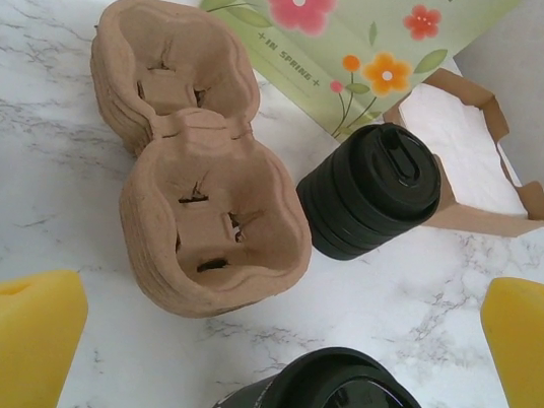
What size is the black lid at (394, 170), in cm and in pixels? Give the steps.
Real span ≈ 7.5 cm
Edges: (383, 124), (407, 220)
Span in pixels = √((407 - 383)² + (220 - 124)²) = 99 px
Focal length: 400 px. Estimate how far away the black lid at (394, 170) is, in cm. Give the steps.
Depth = focal length · real span / span in pixels = 400 · 7.5 / 99 = 30.3 cm
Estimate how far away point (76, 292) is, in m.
0.092
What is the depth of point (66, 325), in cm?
8.8
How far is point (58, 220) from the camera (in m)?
0.251
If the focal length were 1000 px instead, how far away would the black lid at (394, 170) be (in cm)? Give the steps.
Depth = focal length · real span / span in pixels = 1000 · 7.5 / 99 = 75.8 cm
